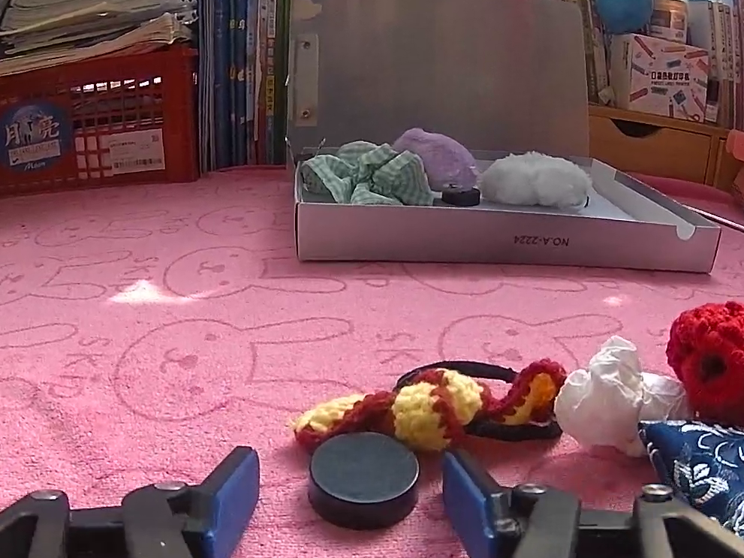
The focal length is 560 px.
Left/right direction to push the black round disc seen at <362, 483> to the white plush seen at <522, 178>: right.
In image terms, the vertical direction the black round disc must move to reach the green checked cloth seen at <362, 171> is up.
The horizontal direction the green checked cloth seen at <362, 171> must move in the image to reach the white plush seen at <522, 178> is right.
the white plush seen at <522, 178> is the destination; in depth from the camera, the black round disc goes farther
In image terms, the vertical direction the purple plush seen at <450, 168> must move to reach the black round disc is down.
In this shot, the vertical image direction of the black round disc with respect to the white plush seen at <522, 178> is down.
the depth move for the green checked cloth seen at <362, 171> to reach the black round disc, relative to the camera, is closer
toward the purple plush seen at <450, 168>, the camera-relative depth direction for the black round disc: farther
